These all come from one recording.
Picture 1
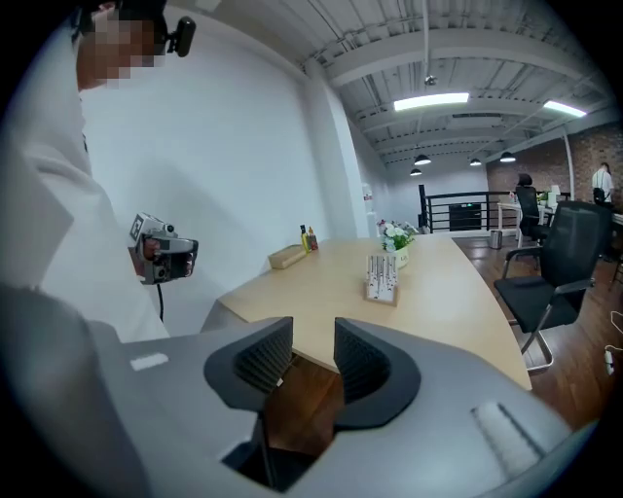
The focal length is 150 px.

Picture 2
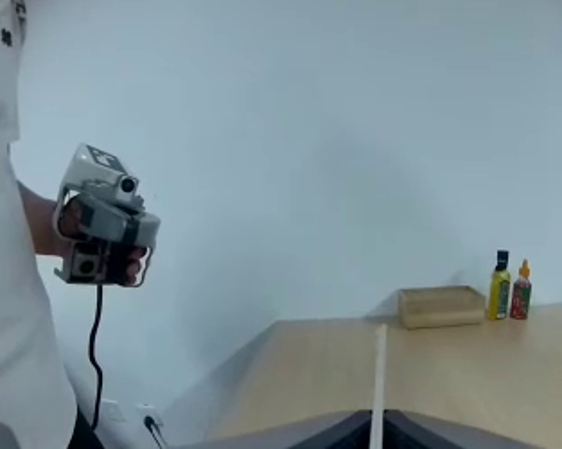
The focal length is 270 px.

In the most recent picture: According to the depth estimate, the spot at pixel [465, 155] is 674mm from the camera.
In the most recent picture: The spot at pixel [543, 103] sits 610mm from the camera.
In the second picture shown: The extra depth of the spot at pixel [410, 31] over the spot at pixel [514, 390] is 419mm.
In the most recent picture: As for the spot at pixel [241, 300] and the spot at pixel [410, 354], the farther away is the spot at pixel [241, 300].
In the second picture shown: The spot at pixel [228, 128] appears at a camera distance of 815mm.
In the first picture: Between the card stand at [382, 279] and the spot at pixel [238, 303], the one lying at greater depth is the spot at pixel [238, 303].
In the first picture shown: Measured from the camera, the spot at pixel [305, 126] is 1271mm away.
